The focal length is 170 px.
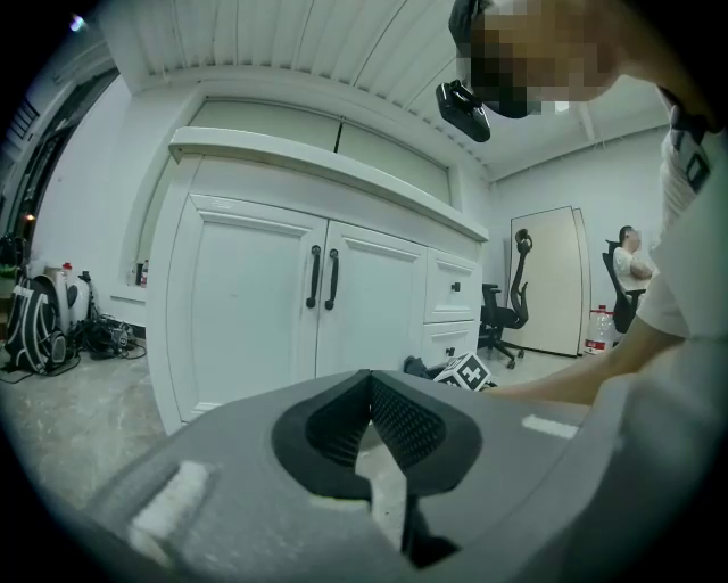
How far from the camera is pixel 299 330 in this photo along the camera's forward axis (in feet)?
1.015

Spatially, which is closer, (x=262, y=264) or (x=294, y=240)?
(x=262, y=264)

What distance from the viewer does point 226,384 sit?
0.238 meters

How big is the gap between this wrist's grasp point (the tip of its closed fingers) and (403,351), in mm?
351

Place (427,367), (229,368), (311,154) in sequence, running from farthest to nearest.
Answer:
(427,367) → (311,154) → (229,368)

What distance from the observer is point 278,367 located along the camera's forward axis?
0.287 m

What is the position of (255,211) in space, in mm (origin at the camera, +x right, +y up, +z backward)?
(-203, 138, -269)

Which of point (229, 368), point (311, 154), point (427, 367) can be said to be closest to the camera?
point (229, 368)

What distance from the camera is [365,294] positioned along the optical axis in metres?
0.381

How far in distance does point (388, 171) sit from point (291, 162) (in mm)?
1864

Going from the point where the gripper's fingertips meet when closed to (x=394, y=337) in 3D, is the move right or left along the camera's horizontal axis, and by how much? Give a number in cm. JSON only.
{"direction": "right", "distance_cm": 6.3}

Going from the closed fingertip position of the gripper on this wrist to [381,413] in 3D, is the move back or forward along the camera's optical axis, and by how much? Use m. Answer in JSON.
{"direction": "back", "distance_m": 0.023}

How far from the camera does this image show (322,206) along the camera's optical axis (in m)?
0.331

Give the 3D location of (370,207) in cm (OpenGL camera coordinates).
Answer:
(1.1, 18.6, -38.4)

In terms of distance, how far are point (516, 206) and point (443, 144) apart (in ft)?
4.991

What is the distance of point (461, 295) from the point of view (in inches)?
21.77

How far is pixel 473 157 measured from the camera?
2183 mm

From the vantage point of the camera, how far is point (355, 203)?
36.7cm

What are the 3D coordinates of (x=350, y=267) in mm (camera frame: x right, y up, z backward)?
(-32, 42, -365)

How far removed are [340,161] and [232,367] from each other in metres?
0.457

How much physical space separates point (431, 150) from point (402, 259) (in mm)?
2508

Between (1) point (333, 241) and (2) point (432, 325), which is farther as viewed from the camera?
(2) point (432, 325)

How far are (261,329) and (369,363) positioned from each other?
245mm

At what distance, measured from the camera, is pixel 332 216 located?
34.2 cm

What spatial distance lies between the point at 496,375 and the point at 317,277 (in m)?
1.262

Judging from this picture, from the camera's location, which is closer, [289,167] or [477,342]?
[289,167]

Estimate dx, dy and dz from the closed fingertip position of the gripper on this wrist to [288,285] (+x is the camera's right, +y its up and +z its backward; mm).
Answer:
(-152, 56, -193)
